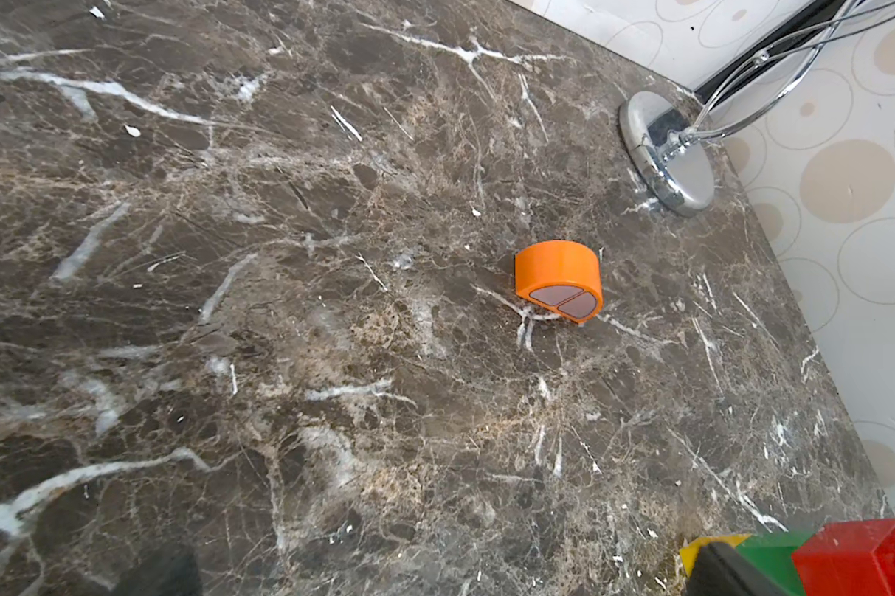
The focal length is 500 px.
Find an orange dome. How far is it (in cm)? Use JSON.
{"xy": [559, 281], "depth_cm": 32.5}
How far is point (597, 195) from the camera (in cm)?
45.6
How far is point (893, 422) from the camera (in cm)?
63.3
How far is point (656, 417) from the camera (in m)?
0.381
